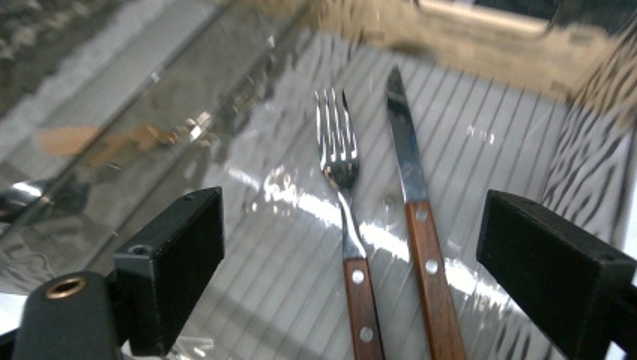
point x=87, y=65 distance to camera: 27.7 centimeters
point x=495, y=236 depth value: 9.2 centimeters
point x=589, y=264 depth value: 6.3 centimeters
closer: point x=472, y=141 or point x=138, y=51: point x=472, y=141
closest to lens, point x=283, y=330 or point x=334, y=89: point x=283, y=330
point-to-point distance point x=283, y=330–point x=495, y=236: 12.2 centimeters
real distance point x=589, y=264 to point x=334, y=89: 19.7 centimeters
